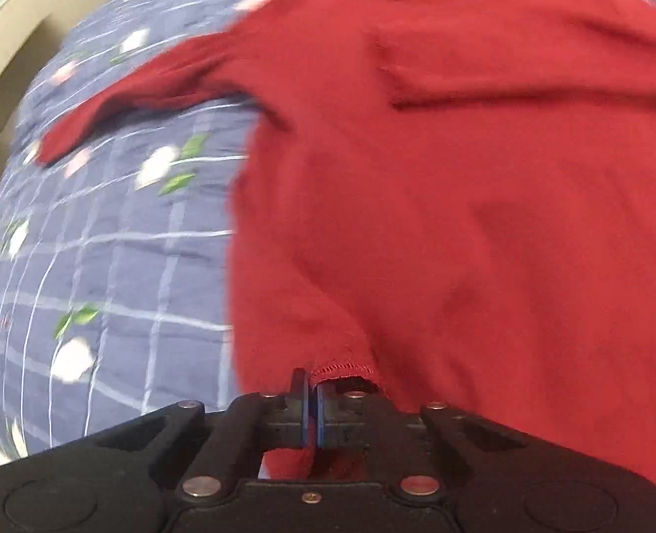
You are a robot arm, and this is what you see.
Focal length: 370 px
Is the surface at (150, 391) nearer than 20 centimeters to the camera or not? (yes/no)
No.
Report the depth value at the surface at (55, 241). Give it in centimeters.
The depth is 36.1 centimeters.
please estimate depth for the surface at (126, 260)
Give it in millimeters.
Estimated at 294 millimeters.
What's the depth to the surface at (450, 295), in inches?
About 6.8 inches.
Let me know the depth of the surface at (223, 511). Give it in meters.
0.047 meters or so.
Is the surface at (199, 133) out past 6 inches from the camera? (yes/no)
Yes.
